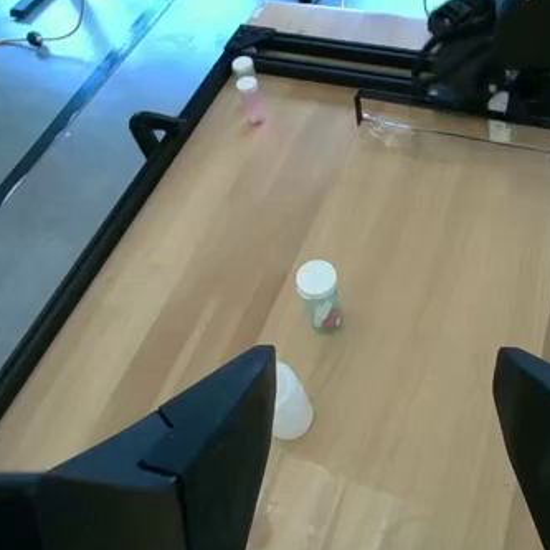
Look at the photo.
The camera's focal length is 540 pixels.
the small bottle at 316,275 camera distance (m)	0.345
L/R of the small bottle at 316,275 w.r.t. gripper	left
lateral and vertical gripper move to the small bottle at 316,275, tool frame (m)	left: 0.025; down: 0.056
